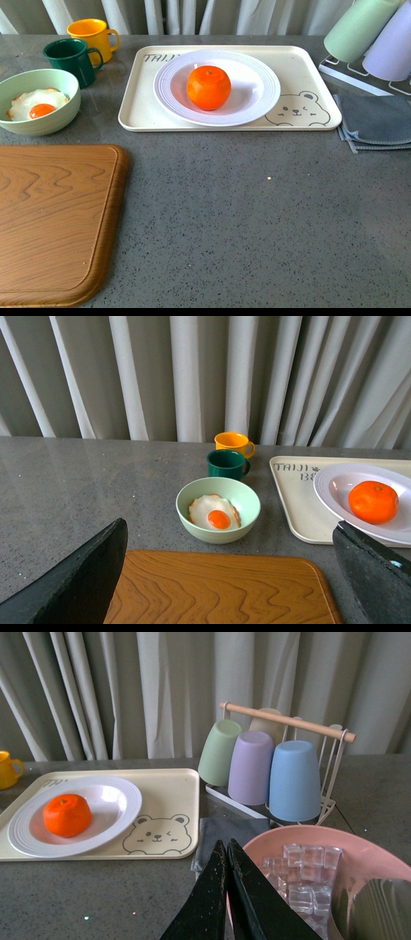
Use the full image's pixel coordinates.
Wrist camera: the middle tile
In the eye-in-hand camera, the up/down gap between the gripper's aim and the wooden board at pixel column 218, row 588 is 211 mm down.
